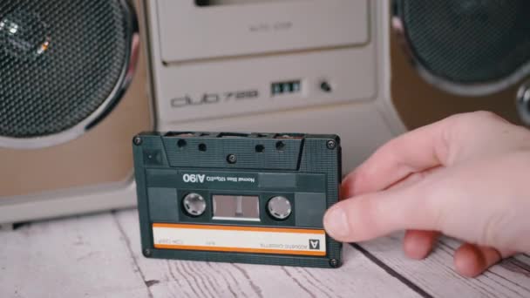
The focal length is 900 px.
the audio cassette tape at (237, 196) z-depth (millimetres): 445
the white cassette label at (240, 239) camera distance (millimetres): 445
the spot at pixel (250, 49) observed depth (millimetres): 511
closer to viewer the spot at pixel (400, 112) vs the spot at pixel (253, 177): spot at pixel (253, 177)
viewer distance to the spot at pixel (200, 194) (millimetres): 448
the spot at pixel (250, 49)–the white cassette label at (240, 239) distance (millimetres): 121
